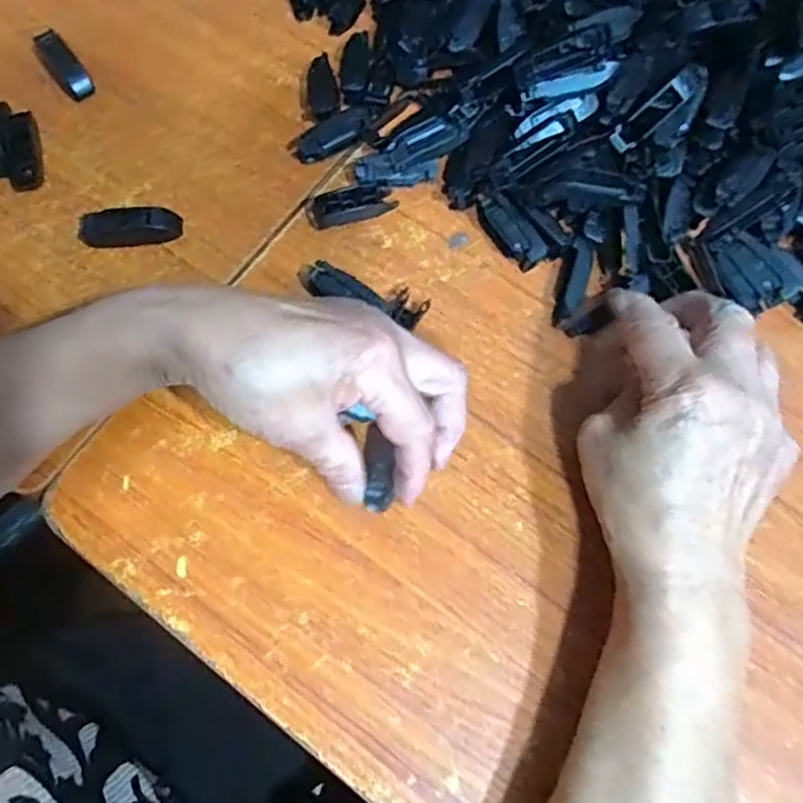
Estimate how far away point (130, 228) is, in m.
0.372
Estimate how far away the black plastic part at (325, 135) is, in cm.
40.4
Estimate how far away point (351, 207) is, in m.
0.380
